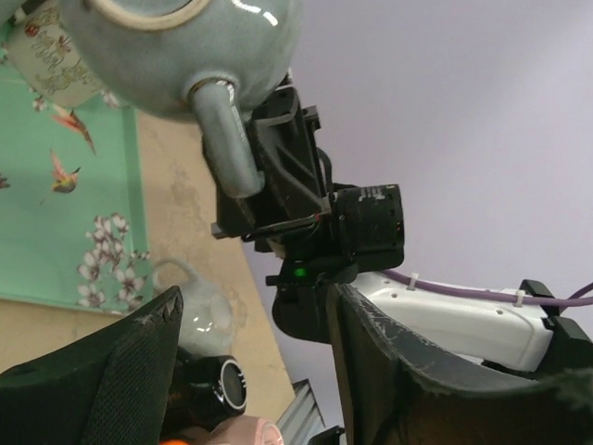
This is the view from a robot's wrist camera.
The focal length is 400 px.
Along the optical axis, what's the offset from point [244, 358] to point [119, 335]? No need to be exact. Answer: around -540mm
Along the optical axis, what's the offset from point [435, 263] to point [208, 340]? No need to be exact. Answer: around -294mm
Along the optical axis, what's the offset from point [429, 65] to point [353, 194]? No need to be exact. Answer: around -398mm
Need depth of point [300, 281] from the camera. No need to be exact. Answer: around 338mm
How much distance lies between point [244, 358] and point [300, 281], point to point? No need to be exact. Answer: around 351mm
